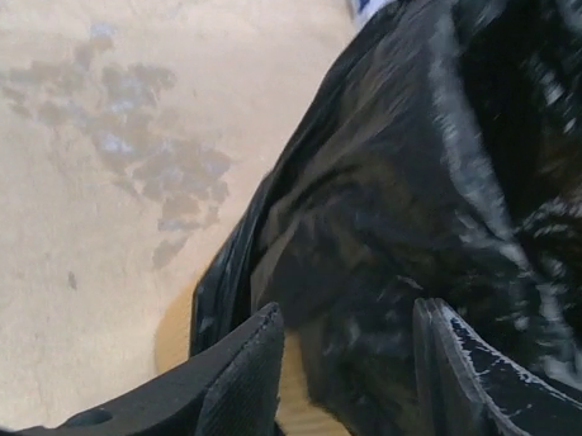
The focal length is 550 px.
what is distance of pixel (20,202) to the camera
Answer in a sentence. The depth of pixel (20,202) is 38 centimeters.
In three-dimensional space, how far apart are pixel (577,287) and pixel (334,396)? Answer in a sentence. In the real scene, pixel (577,287) and pixel (334,396) are separated by 20 centimeters, point to point.
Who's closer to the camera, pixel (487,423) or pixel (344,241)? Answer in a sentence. Looking at pixel (487,423) and pixel (344,241), what sits nearer the lens is pixel (487,423).
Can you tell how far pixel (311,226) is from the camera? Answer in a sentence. Pixel (311,226) is at a depth of 18 centimeters.
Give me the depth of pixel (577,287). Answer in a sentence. The distance from the camera to pixel (577,287) is 30 centimeters.
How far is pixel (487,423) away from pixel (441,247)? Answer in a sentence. Between pixel (487,423) and pixel (441,247), the distance is 7 centimeters.
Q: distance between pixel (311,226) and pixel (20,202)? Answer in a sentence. The real-world distance between pixel (311,226) and pixel (20,202) is approximately 27 centimeters.
